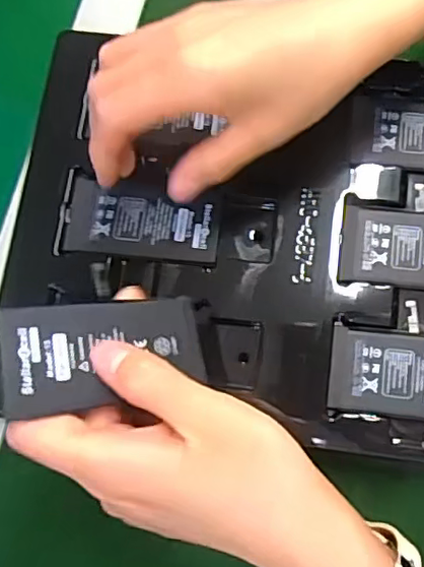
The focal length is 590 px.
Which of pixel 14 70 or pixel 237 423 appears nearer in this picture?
pixel 237 423

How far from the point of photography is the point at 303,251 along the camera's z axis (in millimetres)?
327

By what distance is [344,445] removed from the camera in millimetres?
304

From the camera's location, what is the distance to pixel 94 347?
0.26m

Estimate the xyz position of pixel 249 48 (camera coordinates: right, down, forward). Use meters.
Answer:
(0.017, -0.103, 0.252)

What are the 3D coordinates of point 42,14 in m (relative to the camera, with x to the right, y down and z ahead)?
(-0.151, -0.244, 0.545)

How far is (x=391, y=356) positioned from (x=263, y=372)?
7.0 cm

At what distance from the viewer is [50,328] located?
25.4 centimetres

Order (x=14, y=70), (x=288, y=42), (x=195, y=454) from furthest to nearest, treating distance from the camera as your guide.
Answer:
(x=14, y=70) → (x=288, y=42) → (x=195, y=454)

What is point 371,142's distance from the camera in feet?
1.09

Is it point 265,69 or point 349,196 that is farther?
point 349,196

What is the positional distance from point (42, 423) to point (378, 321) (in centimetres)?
17.4

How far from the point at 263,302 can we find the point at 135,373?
0.10 metres

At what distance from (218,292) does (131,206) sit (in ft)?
0.24

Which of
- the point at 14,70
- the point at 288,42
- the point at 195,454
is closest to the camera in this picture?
the point at 195,454

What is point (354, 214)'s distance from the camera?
328 mm

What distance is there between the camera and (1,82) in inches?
22.58

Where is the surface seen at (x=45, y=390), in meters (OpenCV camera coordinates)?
(-0.064, 0.041, 0.245)

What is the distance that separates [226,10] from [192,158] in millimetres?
70

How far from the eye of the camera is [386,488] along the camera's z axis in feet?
1.06

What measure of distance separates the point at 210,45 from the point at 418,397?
0.666 ft

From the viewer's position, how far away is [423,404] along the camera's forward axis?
0.992 ft

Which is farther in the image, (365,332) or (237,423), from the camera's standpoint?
(365,332)
